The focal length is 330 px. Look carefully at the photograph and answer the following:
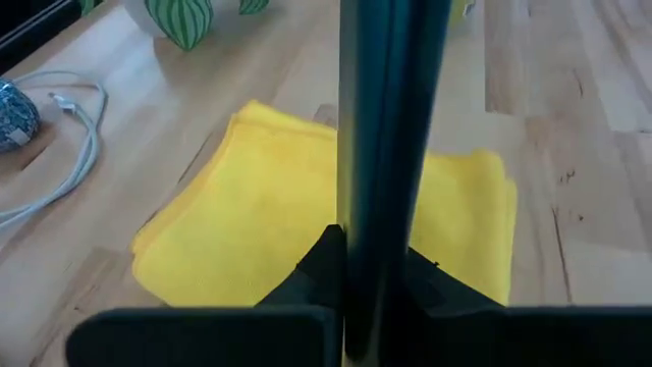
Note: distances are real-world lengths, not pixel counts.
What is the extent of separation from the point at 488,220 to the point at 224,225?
0.16 metres

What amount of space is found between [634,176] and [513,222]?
0.10 meters

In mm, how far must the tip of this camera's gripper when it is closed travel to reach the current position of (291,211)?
111

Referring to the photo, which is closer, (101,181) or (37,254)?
(37,254)

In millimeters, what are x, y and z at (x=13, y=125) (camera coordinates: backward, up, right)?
(-270, 50, -260)

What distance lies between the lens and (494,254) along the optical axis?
0.18 meters

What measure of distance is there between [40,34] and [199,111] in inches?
10.70

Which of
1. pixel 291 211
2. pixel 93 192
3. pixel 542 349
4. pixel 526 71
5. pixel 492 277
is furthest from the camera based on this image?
pixel 526 71

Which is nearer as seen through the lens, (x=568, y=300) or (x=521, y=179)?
(x=568, y=300)

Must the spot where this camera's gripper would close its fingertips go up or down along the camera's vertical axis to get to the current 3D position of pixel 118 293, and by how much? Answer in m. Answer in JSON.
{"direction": "down", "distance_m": 0.046}

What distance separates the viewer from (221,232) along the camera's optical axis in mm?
209

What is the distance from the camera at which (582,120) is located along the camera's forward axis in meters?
0.25

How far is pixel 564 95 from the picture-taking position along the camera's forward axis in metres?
0.27

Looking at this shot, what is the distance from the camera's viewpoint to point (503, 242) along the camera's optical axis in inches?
7.30

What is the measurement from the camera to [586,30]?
0.32m

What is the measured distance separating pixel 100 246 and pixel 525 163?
29.8 cm

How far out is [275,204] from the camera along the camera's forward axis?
21.9cm

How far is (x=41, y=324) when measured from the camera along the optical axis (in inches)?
7.53

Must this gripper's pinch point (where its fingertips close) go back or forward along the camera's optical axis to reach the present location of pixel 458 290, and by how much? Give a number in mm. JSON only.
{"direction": "back", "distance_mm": 44}

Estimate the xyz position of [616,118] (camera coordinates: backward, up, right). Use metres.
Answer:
(-0.249, 0.052, 0.219)

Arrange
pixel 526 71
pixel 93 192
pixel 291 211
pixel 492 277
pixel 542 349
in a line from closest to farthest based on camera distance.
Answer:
pixel 542 349 → pixel 492 277 → pixel 291 211 → pixel 93 192 → pixel 526 71

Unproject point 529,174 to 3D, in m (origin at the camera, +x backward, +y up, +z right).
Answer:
(-0.225, 0.008, 0.138)

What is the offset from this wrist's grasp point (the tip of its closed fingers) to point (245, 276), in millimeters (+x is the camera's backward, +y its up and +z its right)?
(-81, -33, -59)

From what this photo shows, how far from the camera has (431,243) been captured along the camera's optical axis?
0.19 meters

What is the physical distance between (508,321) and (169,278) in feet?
0.65

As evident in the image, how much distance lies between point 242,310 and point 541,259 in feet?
0.67

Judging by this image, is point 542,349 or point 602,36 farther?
point 602,36
